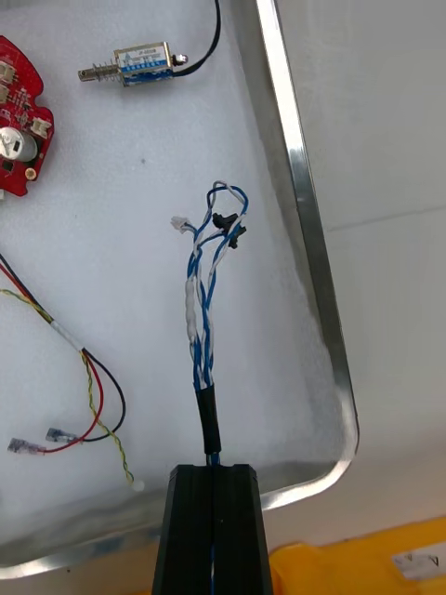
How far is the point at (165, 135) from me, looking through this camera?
21.9 cm
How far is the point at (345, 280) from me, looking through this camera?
24.5 cm
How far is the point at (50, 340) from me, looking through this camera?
22.7 cm
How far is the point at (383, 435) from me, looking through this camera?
26.3 cm
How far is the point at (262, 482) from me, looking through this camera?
23.5 cm
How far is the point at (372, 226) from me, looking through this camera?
24.2 cm
